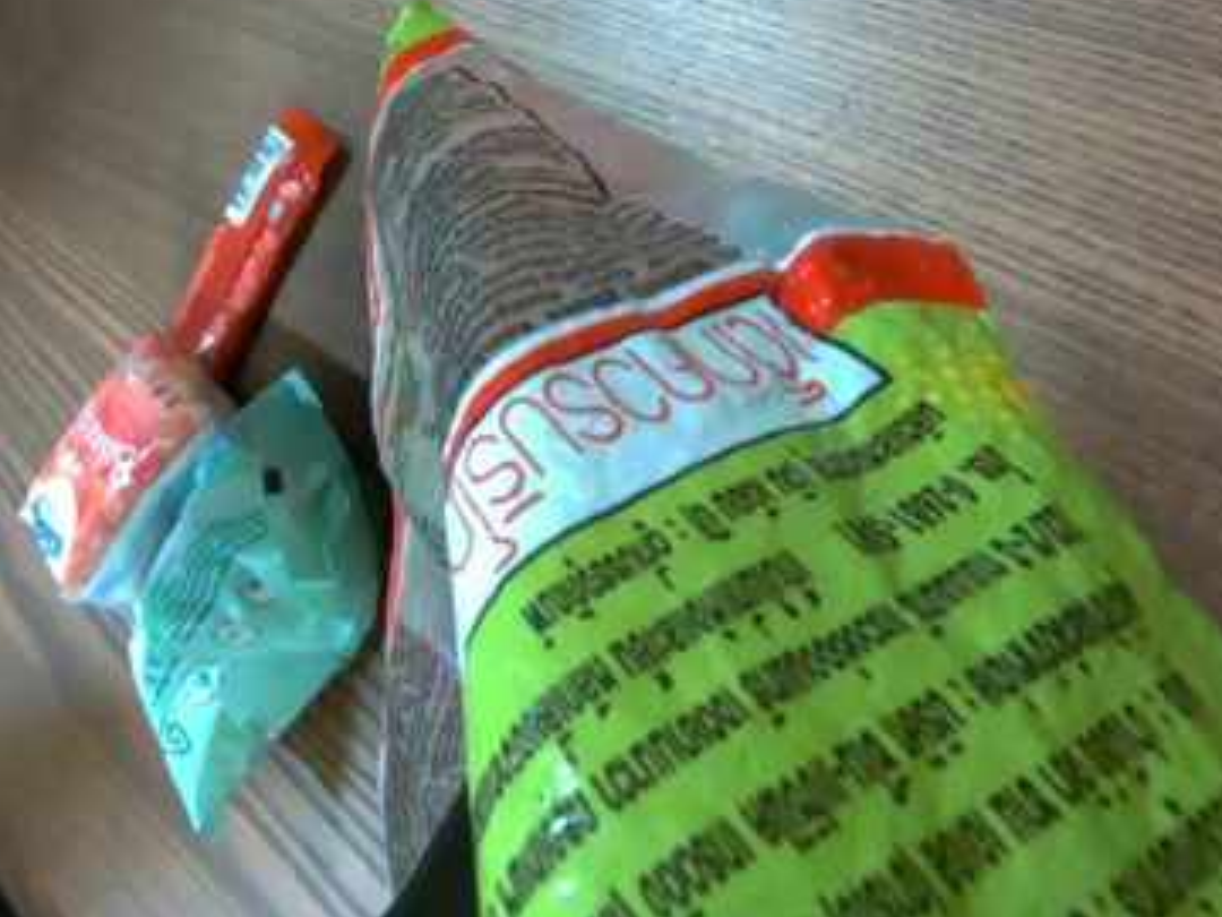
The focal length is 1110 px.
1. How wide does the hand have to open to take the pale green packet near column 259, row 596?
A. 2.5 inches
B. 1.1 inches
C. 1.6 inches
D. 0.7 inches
A
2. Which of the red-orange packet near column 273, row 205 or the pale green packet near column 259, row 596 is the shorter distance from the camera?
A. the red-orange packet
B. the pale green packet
B
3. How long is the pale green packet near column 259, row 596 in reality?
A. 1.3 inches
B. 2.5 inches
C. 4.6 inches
C
